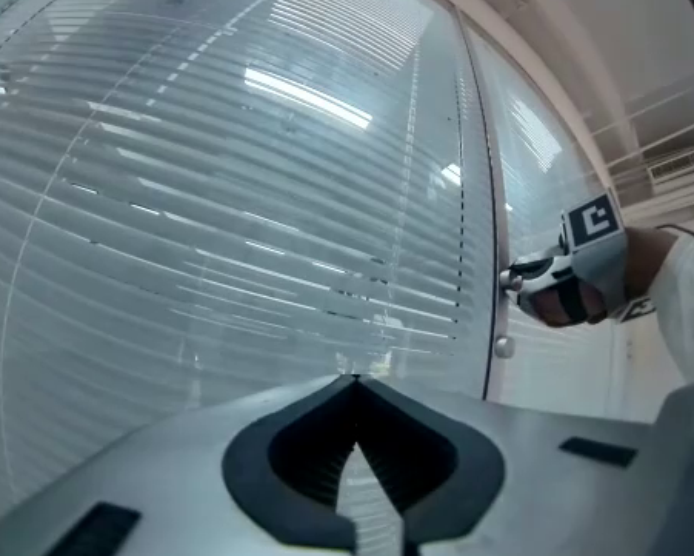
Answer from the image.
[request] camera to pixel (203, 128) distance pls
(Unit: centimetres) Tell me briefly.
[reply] Depth: 18.6cm.
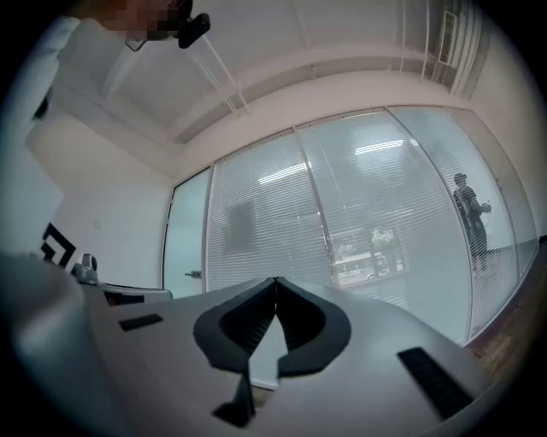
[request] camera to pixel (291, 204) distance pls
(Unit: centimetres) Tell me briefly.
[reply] Depth: 105.4cm.
